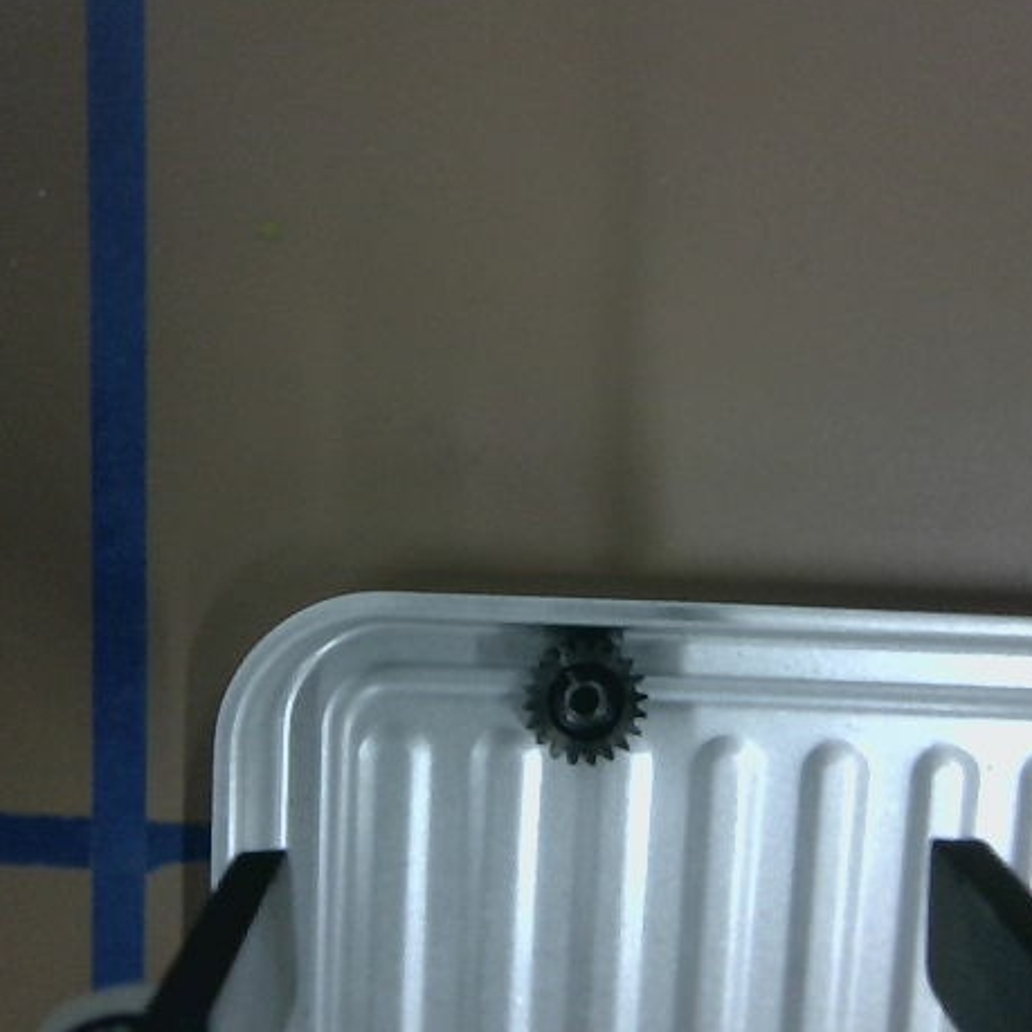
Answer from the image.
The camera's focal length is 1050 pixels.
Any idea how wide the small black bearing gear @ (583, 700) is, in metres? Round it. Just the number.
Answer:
0.02
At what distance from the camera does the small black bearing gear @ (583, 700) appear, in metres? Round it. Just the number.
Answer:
0.18
